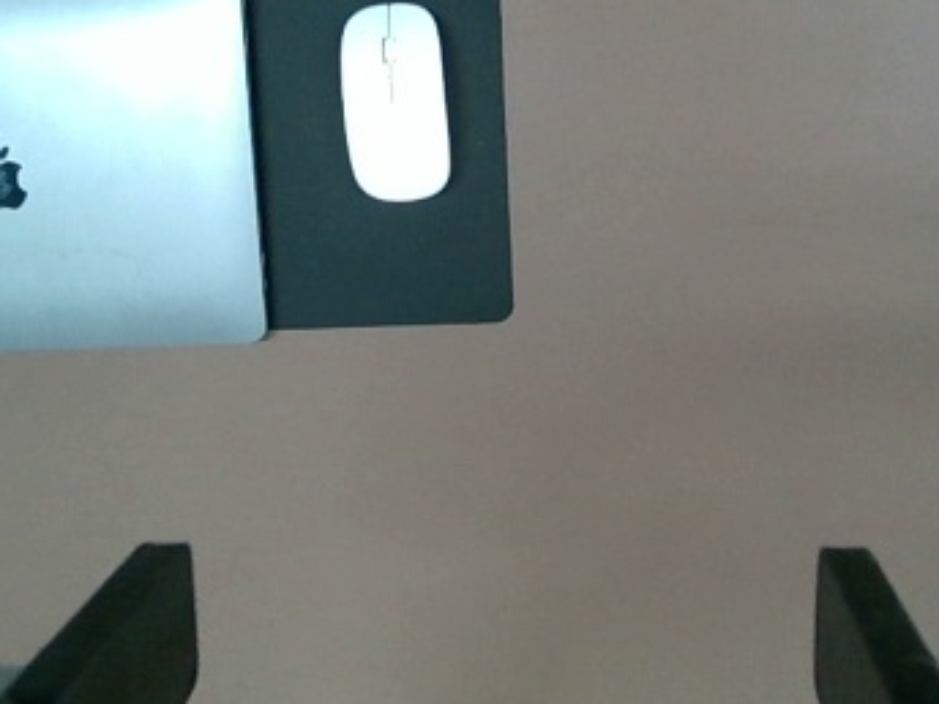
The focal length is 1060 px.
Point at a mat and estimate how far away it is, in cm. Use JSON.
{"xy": [427, 260], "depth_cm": 62.5}
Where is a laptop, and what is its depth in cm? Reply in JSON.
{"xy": [4, 170], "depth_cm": 61.2}
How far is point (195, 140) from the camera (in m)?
0.608
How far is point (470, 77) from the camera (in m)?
0.613
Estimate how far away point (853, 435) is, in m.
0.635
